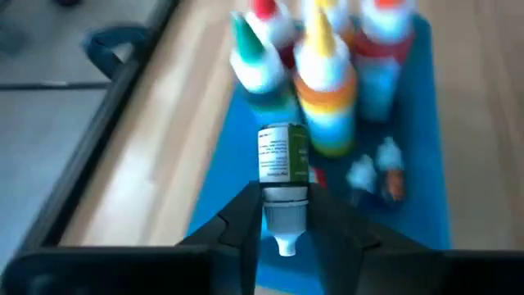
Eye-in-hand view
If a depth map placed the standing bottles at (328, 90) at the distance where the green-labelled food-coloring bottle at (283, 156) really is, would the mapped distance for the standing bottles at (328, 90) be too low or too high? Too low.
If a radar at the camera scanned the scene, which of the green-labelled food-coloring bottle at (283, 156) or the standing bottles at (328, 90) would give the longer echo delay? The standing bottles.
